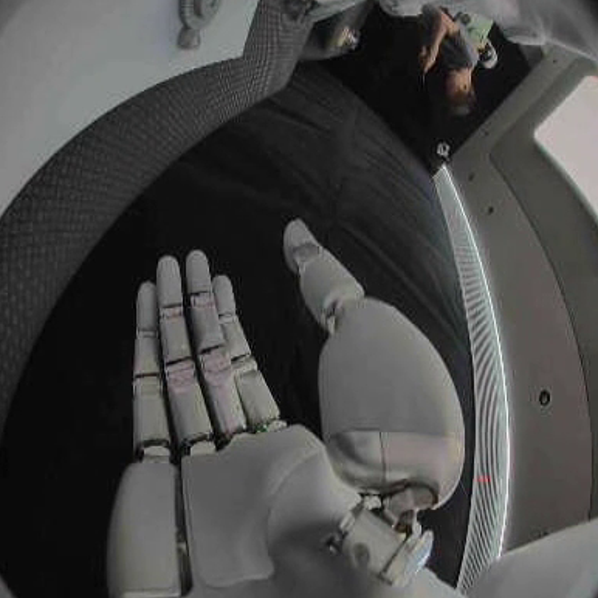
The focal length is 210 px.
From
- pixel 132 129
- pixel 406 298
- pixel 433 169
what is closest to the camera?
pixel 132 129

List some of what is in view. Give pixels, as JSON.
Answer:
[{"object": "board", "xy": [62, 93]}]

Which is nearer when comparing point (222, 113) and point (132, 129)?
point (132, 129)

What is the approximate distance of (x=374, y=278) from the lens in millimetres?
908

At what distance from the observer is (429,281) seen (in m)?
1.237

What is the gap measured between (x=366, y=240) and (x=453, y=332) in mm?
897

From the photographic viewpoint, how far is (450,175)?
2.213 metres

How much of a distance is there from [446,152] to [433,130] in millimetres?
350

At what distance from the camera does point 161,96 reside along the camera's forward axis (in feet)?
0.527

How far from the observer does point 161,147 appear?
8.38 inches

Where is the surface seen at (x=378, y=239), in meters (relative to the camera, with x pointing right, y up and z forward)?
(0.425, 0.254, 1.042)

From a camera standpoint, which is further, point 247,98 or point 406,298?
point 406,298

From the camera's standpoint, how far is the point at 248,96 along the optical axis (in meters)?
0.373

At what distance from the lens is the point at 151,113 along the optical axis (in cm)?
16.0

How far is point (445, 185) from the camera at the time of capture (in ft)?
7.375

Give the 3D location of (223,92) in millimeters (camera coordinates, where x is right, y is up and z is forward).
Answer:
(-125, 289, 277)

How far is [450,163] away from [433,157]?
0.253m

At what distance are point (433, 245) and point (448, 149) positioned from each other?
1747 mm
